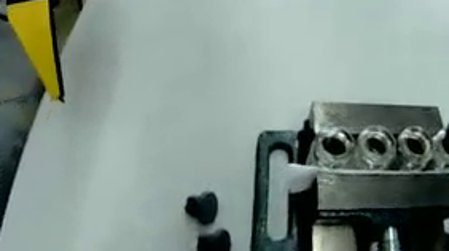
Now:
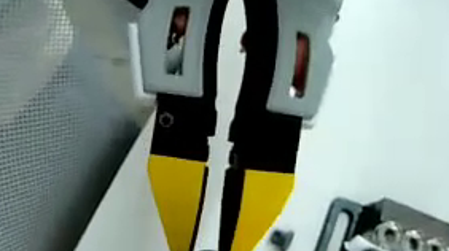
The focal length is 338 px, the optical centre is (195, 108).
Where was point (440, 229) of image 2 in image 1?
[413, 118]
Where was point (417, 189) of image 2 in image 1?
[370, 90]
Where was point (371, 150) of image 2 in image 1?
[290, 67]
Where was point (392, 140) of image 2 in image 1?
[314, 48]
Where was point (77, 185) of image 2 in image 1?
out of view
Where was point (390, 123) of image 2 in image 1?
[306, 31]
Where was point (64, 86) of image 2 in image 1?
out of view
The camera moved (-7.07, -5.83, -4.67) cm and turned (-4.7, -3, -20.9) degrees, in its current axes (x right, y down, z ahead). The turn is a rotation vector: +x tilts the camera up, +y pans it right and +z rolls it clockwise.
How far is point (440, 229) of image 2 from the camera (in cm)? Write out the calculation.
Match in image 1: (413, 118)
Lens distortion: too large to triangulate
Depth by eye ≈ 20.0 cm
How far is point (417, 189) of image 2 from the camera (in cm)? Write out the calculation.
Match in image 1: (370, 90)
Lens distortion: too large to triangulate
Depth by eye ≈ 25.8 cm
